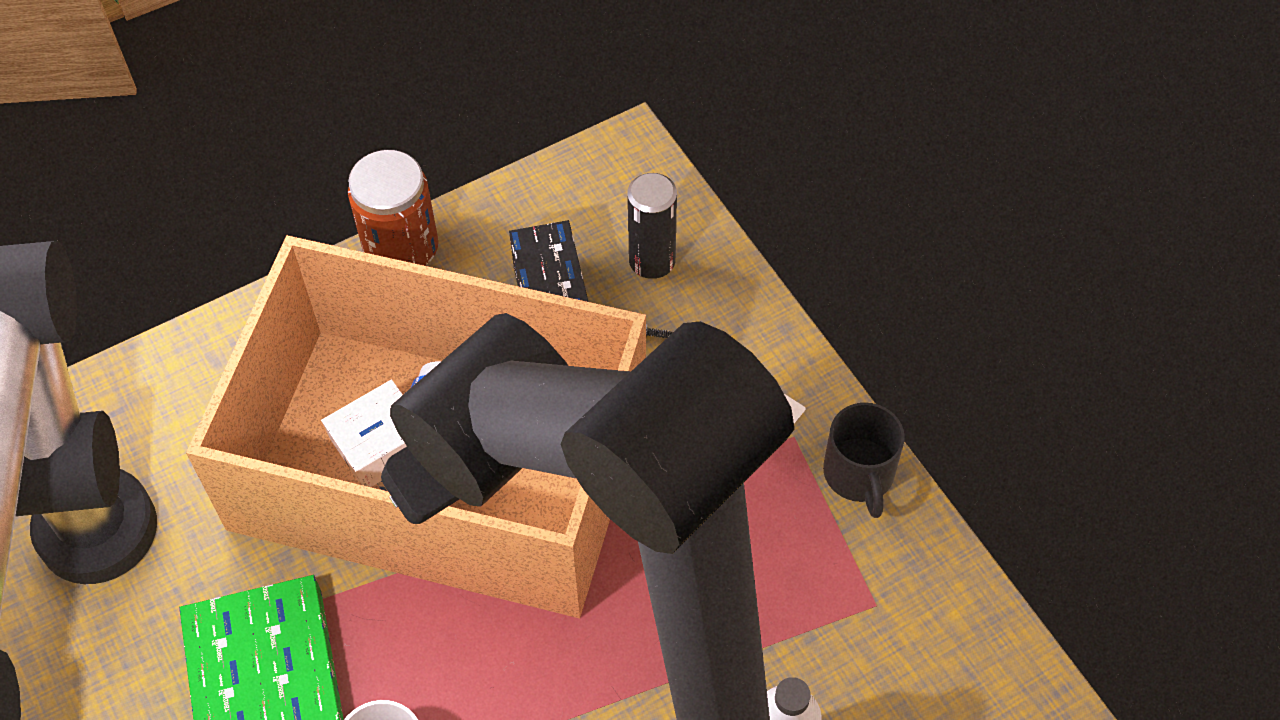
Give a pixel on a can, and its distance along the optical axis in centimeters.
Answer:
(652, 225), 176.6 centimeters

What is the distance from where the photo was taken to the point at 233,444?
164.0 cm

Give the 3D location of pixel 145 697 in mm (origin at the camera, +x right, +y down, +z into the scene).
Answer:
(-483, 329, 1608)

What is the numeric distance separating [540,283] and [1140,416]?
1.346 metres

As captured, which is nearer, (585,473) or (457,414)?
(585,473)

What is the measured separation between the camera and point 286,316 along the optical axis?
1706 millimetres

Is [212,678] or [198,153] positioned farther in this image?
[198,153]

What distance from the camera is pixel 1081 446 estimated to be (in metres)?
2.693

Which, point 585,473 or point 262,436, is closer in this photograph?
point 585,473

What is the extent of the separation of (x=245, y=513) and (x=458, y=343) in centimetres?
28.7

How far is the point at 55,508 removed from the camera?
1554 millimetres

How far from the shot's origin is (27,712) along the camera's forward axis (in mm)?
1601

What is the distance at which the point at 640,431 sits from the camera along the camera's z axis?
86.2 centimetres

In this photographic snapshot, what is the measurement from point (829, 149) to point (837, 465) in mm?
1438

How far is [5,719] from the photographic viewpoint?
134.2cm

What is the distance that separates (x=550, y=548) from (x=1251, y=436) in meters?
1.606

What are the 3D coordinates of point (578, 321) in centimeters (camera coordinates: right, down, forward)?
(-6.2, -3.9, 165.5)

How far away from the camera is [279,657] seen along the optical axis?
5.191 ft

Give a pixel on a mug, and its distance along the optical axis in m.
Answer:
(863,446), 1.741 m
